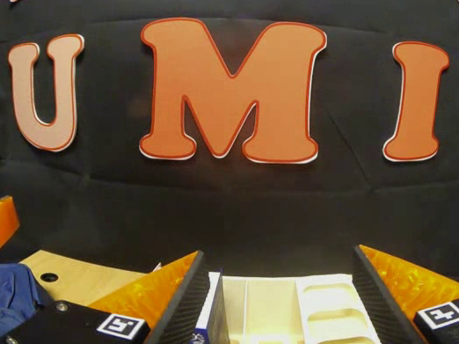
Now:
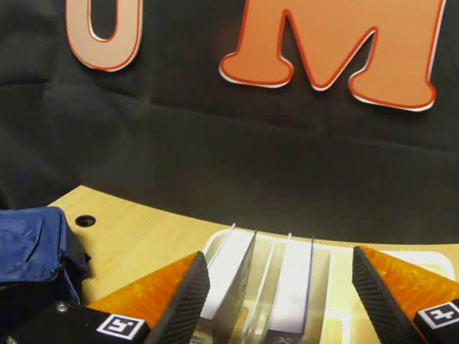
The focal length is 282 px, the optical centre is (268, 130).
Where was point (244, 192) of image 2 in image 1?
[178, 247]
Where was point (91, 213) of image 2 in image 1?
[53, 271]
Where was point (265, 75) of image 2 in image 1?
[175, 150]
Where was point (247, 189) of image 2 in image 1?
[179, 244]
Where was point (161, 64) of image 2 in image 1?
[95, 144]
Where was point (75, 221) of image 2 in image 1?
[40, 277]
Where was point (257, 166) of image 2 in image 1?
[182, 224]
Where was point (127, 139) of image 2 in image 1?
[75, 208]
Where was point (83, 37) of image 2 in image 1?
[29, 120]
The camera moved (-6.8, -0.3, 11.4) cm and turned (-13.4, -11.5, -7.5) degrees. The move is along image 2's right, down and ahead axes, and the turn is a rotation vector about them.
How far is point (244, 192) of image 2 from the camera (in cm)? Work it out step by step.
Match in image 1: (178, 247)
Lens distortion: too large to triangulate
Estimated depth: about 58.0 cm
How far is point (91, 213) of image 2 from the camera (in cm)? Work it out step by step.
Match in image 1: (53, 271)
Lens distortion: too large to triangulate
Estimated depth: about 58.7 cm
